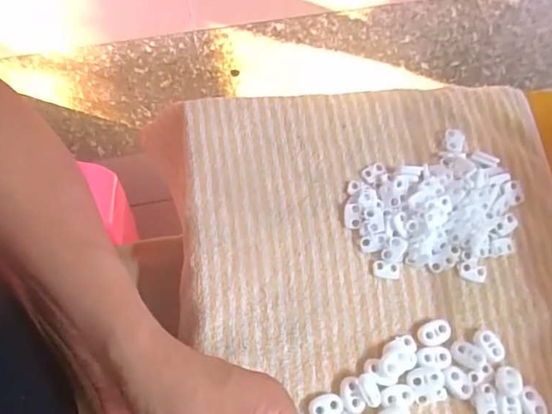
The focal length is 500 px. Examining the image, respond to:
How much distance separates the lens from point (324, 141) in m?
0.399

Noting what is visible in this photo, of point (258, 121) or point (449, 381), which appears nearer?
point (449, 381)

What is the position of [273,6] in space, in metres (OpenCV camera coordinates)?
(-0.014, -0.418, 1.094)

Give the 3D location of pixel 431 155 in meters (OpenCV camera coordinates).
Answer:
(0.115, -0.038, 0.416)

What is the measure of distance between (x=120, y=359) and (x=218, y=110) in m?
0.210

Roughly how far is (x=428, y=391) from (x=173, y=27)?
888mm

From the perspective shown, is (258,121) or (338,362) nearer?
(338,362)

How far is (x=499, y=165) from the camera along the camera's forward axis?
415 mm

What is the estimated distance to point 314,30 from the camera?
3.549 ft

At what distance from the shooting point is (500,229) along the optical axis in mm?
398

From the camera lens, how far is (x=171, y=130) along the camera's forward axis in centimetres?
40.7

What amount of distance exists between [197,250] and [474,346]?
0.646 ft

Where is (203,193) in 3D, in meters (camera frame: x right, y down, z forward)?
(-0.055, -0.010, 0.370)

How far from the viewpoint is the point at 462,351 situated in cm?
35.9

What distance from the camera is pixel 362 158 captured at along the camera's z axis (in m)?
0.401

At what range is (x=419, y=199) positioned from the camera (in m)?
0.381

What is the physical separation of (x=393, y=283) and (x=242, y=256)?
4.24 inches

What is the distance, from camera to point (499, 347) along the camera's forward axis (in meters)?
0.364

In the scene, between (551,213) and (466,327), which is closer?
(466,327)

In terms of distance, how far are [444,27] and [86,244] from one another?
106.5 cm

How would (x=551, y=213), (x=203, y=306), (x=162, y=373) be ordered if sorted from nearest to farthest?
1. (x=162, y=373)
2. (x=203, y=306)
3. (x=551, y=213)

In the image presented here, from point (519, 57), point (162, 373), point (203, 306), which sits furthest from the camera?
point (519, 57)

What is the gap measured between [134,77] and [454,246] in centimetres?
75.3
